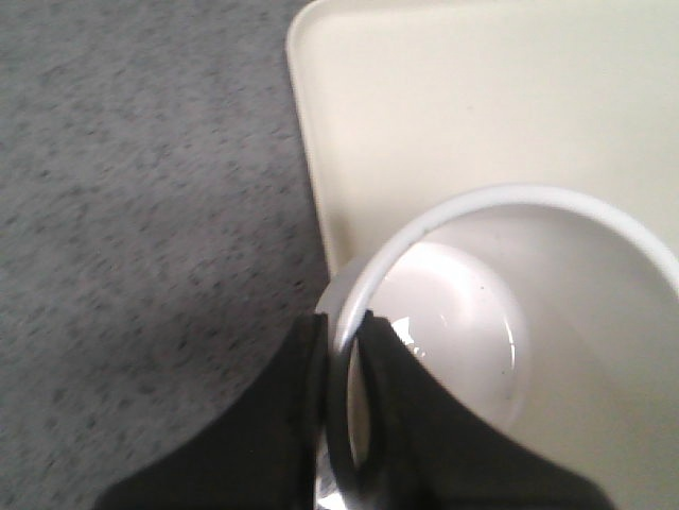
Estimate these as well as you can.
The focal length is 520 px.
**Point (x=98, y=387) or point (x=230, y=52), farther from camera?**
point (x=230, y=52)

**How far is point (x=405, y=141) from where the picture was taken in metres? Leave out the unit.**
0.285

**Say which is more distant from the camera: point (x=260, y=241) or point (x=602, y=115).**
point (x=602, y=115)

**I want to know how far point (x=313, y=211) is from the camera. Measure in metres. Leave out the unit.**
0.265

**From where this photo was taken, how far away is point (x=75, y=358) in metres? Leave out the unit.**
0.227

